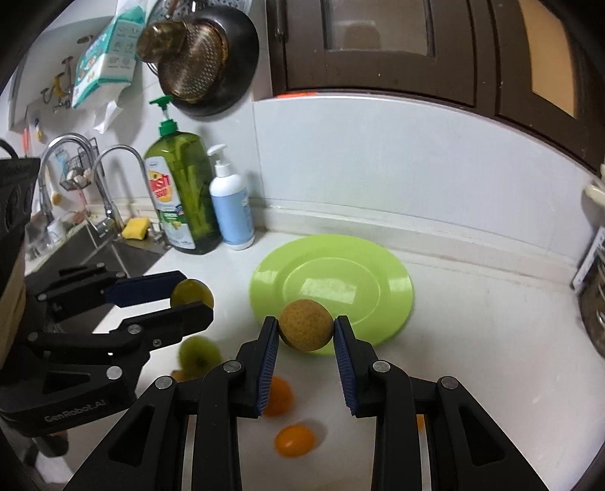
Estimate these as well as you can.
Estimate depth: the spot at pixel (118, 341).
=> 0.071 m
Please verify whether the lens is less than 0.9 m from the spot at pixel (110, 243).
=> yes
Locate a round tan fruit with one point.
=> (306, 329)
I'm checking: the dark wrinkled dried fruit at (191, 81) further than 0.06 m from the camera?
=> The camera can't see the dark wrinkled dried fruit from here.
